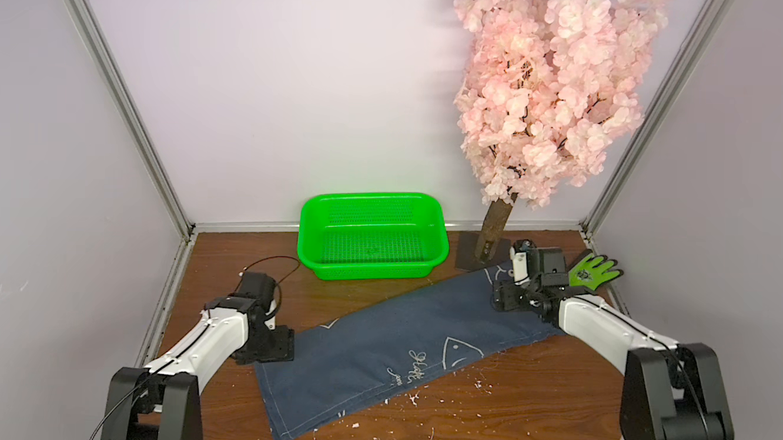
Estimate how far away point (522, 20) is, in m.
0.696
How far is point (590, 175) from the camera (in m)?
0.769
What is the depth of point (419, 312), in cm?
102.7
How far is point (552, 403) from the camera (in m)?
0.910
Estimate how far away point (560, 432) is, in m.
0.870
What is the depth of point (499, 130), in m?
0.760
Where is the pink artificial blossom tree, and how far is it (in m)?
(556, 64), 0.684 m
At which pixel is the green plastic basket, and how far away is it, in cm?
(348, 235), 121.1 cm
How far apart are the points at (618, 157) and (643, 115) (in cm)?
12.6
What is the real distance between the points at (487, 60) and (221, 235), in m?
0.839
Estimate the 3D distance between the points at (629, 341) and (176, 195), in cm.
110.6
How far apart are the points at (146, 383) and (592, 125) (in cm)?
72.9
